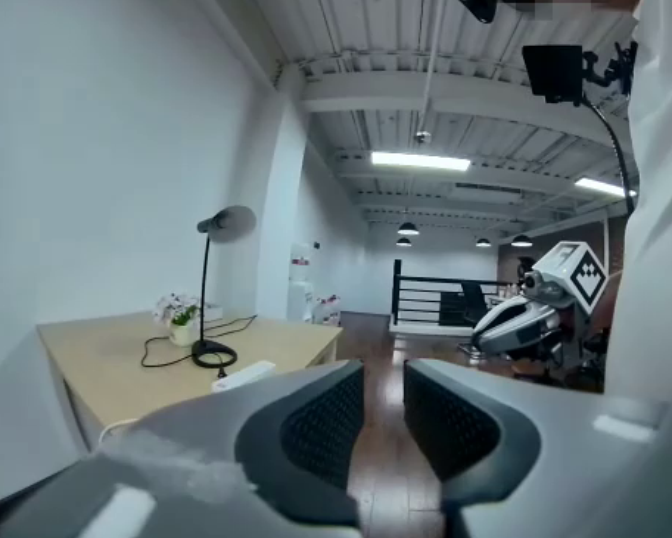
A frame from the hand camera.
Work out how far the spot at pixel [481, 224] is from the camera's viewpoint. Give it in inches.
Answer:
144.6 inches
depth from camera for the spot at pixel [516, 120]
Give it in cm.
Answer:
133.1 centimeters
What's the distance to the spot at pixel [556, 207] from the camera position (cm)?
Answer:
289.8 centimeters
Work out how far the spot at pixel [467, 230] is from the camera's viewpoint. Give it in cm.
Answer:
377.5 centimeters
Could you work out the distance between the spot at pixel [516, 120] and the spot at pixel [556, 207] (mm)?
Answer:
3019 millimeters
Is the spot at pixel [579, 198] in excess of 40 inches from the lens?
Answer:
Yes
